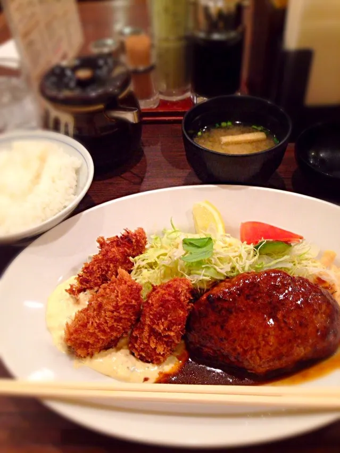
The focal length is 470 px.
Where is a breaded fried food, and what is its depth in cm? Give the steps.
Position in the image: (105, 316)
Edges: (74, 352), (135, 281)
Span in pixels = sqrt((135 - 74)^2 + (352 - 281)^2) = 94 px
Actual span ≈ 7.3 cm
Depth = focal length * actual span / span in pixels = 470 * 7.3 / 94 = 36.5 cm
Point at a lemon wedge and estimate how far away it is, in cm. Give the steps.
Position in the image: (207, 219)
Edges: (196, 203), (220, 235)
Span in pixels = sqrt((220 - 196)^2 + (235 - 203)^2) = 40 px
Actual span ≈ 3.6 cm
Depth = focal length * actual span / span in pixels = 470 * 3.6 / 40 = 42.3 cm
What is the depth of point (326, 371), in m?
0.356
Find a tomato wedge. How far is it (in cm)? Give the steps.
Position in the image: (265, 233)
Edges: (239, 230), (303, 237)
Span in pixels = sqrt((303 - 239)^2 + (237 - 230)^2) = 64 px
Actual span ≈ 5.7 cm
Depth = focal length * actual span / span in pixels = 470 * 5.7 / 64 = 41.9 cm
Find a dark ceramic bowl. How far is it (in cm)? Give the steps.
Position in the image: (235, 162)
Edges: (184, 146), (290, 130)
Span in pixels = sqrt((290 - 184)^2 + (146 - 130)^2) = 107 px
Actual span ≈ 10.4 cm
Depth = focal length * actual span / span in pixels = 470 * 10.4 / 107 = 45.7 cm
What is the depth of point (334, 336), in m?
0.358
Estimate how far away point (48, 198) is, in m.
0.422
